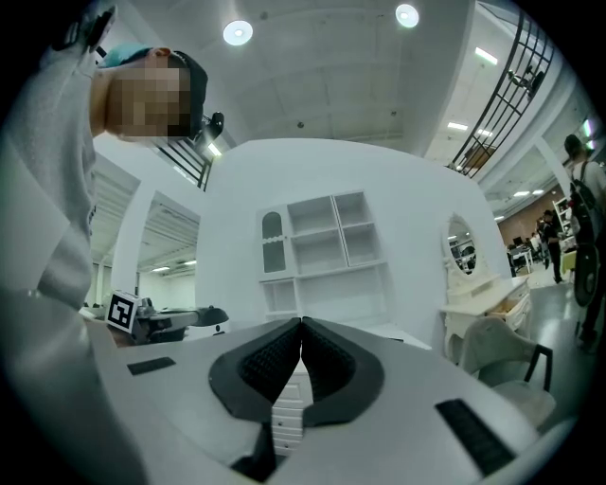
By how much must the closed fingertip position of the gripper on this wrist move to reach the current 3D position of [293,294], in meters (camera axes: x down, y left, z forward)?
(0.373, 0.077, 1.130)

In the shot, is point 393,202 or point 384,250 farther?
point 393,202

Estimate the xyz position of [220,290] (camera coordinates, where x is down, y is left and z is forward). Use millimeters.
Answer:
(482, 901, 1406)

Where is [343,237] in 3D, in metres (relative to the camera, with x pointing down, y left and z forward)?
(-0.069, -0.310, 1.063)

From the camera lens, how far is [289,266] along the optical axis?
106.8 centimetres

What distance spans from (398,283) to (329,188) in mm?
1166

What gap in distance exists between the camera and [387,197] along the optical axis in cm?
133.0

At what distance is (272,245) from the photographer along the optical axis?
1146 mm

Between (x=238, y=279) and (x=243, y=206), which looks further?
(x=243, y=206)

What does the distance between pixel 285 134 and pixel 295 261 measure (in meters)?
4.521

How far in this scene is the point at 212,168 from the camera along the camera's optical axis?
6.947ft

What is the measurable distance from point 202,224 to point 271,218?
1.256m

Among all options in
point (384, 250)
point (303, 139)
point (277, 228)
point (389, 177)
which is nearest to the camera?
point (384, 250)

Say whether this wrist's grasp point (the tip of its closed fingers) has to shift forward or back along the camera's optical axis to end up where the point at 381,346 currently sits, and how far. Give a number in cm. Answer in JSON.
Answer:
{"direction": "back", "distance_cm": 4.8}

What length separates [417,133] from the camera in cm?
301.0

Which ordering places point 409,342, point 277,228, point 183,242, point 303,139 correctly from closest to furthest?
point 409,342 → point 277,228 → point 303,139 → point 183,242

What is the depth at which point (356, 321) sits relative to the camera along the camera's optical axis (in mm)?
1093

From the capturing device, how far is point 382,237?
1.011 metres

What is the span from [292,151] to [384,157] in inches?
48.64

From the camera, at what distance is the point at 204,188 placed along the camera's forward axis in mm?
1994

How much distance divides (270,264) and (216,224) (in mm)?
1114

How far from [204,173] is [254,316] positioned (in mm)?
2582

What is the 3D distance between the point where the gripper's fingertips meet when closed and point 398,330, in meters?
1.141

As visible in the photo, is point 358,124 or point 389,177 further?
point 358,124

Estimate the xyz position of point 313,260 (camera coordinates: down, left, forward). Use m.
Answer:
(0.126, -0.104, 1.301)

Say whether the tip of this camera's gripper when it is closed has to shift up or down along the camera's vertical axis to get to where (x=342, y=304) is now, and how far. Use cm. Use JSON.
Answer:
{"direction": "down", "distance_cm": 45.4}

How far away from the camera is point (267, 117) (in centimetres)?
325.7
